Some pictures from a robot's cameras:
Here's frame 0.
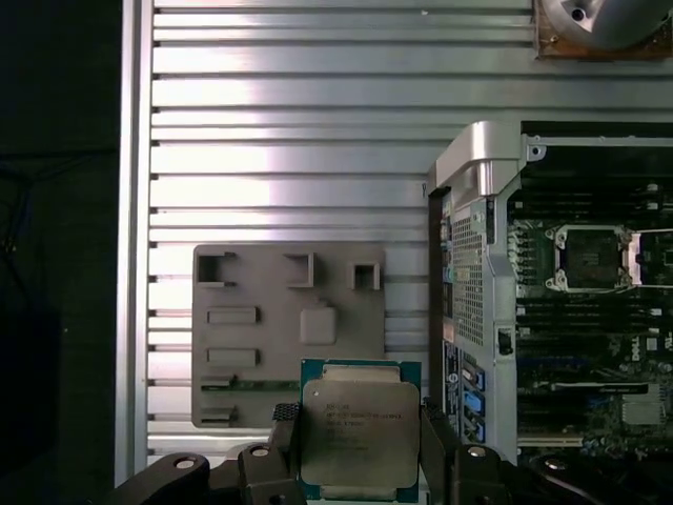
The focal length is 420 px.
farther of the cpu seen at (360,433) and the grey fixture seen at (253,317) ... the grey fixture
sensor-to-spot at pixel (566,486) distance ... 9.8 cm
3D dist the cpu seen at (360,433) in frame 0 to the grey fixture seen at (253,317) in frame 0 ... 32.8 cm
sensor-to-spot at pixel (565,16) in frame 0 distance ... 46.7 cm
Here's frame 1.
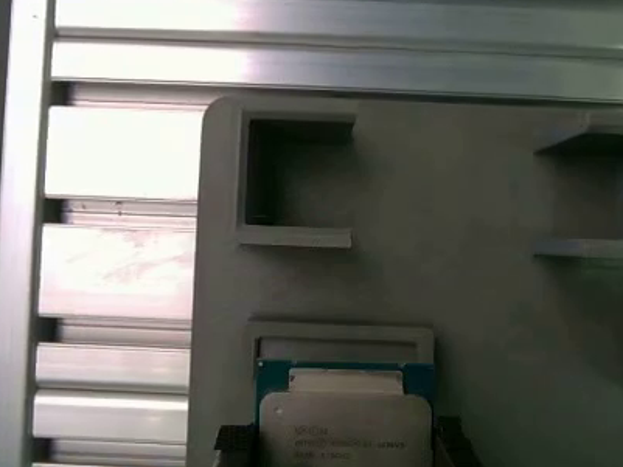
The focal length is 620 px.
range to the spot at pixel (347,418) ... 15.2 cm
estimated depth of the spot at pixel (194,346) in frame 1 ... 19.9 cm
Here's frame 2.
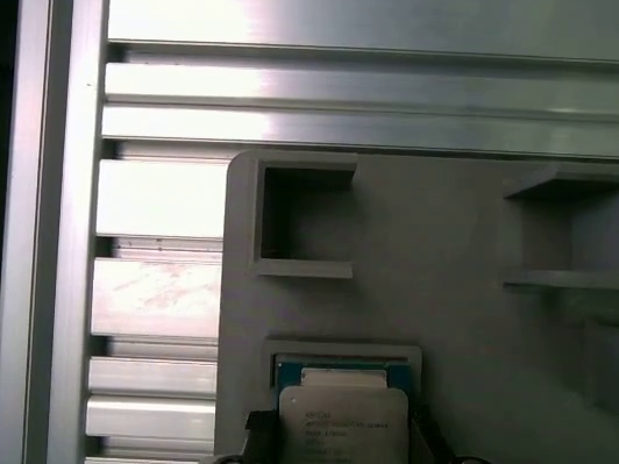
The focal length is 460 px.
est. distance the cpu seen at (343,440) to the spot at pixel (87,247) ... 12.5 cm
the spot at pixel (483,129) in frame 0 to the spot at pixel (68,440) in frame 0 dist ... 153.5 cm
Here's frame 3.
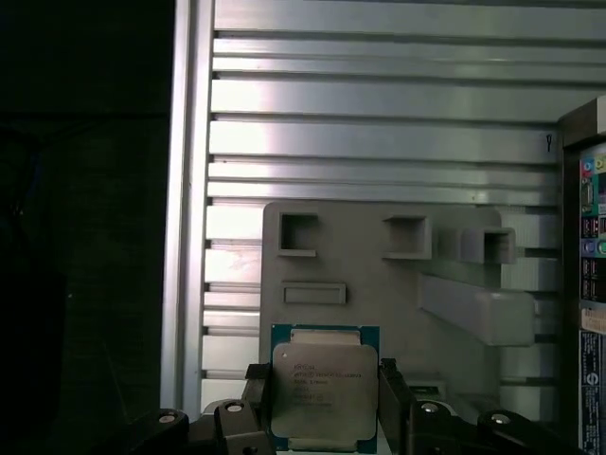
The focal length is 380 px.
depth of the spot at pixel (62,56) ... 121.4 cm
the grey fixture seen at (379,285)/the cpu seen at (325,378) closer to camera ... the cpu
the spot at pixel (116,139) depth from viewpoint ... 120.4 cm
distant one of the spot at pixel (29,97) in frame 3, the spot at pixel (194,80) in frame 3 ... the spot at pixel (29,97) in frame 3
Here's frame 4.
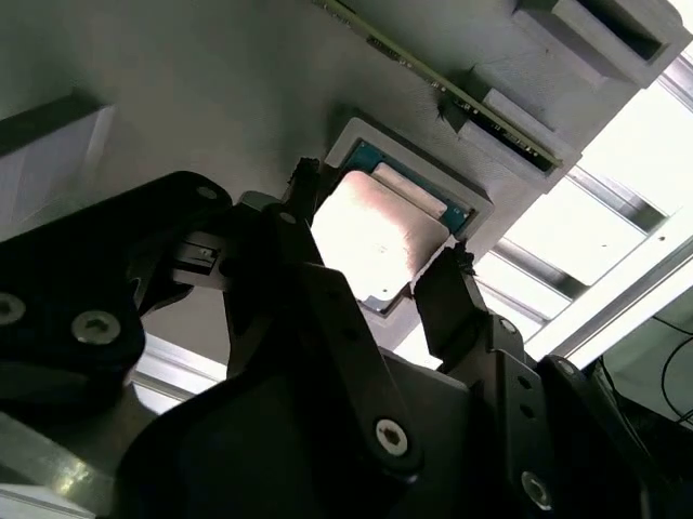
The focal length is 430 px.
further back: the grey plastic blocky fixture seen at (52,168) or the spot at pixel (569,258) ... the spot at pixel (569,258)
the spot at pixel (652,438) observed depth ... 147.9 cm
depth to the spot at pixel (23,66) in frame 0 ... 135.4 cm
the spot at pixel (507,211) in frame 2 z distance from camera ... 17.8 cm
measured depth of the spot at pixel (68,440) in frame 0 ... 130.8 cm
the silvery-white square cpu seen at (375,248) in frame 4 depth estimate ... 15.1 cm
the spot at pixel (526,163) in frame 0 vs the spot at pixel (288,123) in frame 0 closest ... the spot at pixel (526,163) in frame 0
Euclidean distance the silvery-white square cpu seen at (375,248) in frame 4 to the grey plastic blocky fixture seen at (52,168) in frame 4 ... 10.3 cm
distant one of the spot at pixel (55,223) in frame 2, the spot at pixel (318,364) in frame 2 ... the spot at pixel (55,223) in frame 2
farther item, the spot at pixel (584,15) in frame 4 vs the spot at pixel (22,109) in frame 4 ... the spot at pixel (22,109) in frame 4
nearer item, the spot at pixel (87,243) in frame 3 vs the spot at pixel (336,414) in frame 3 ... the spot at pixel (336,414) in frame 3
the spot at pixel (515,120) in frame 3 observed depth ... 35.3 cm
